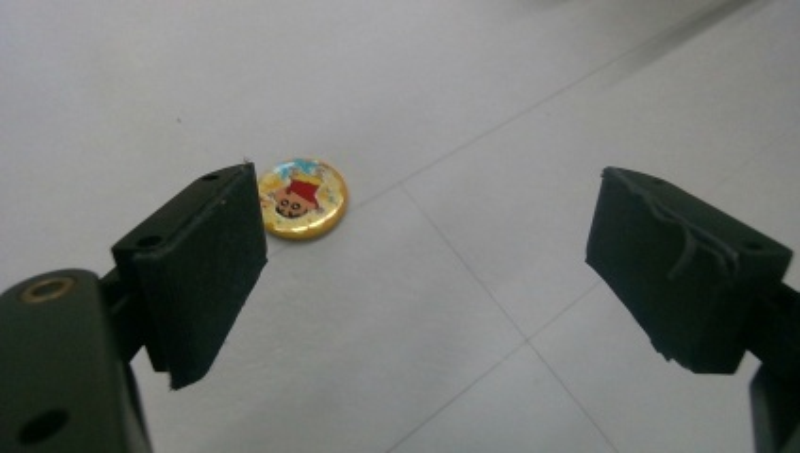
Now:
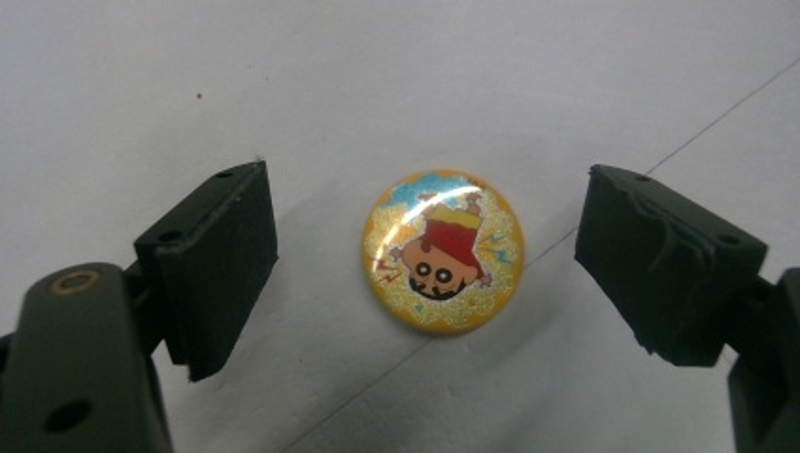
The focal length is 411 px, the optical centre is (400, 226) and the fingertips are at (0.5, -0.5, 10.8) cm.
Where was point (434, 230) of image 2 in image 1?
[295, 185]
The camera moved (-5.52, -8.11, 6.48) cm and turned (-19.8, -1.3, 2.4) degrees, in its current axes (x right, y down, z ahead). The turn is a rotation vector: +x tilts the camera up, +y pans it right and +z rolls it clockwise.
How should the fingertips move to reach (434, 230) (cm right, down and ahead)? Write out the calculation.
Same point in image 1: (295, 185)
Lens distortion: small
With the camera's turn undone = (295, 185) rotated by (19.8, 1.3, -2.4) degrees = (290, 36)
Disparity in y = 36 - 230 = -194 px
Pixels from centre = 36 - 226 = -190 px
Depth = (focal length * move down - pixels from centre * move ahead) / disparity = (411 * (-8.11) - (-190) * 6.48) / (-194) = (-3333.21 - (-1231.2)) / (-194) = -2102.01 / (-194) = 10.8 cm
Right of the camera = (x - centre x) * depth / focal length = (434 - 400) * 10.8 / 411 = 0.9 cm
Down from the camera = (y - centre y) * depth / focal length = (230 - 226) * 10.8 / 411 = 0.1 cm
From the fingertips = (right, down, depth) - fingertips = (0.9, 0.1, 10.8) - (0.5, -0.5, 10.8) = (0.4, 0.6, 0.0) cm
Would closing now pinch that exact spot? yes
